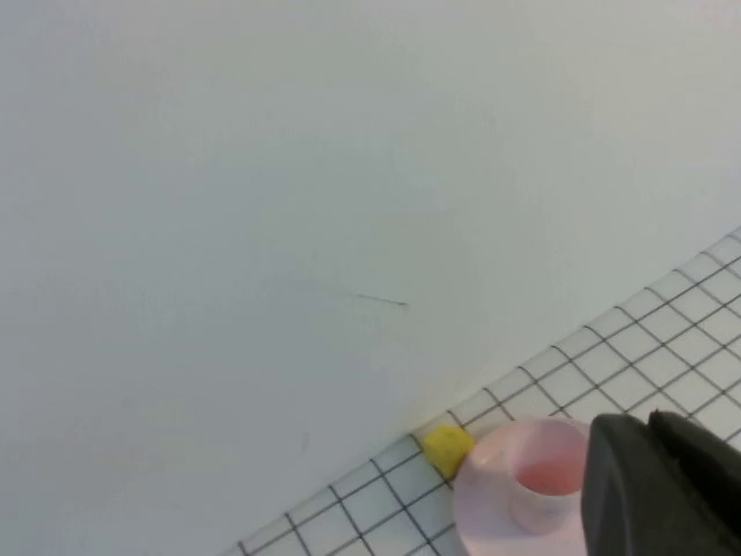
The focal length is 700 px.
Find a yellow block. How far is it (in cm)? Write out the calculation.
Location: (446, 445)
Edges: (432, 463), (465, 431)
Apparent size = √((465 − 432)² + (463 − 431)²) = 46 px
Actual size ≈ 4.5 cm
Depth = focal length × actual size ÷ apparent size = 700 × 4.5 ÷ 46 = 68.5 cm
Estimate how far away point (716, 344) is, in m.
0.746
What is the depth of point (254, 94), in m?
0.378
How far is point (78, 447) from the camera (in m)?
0.447
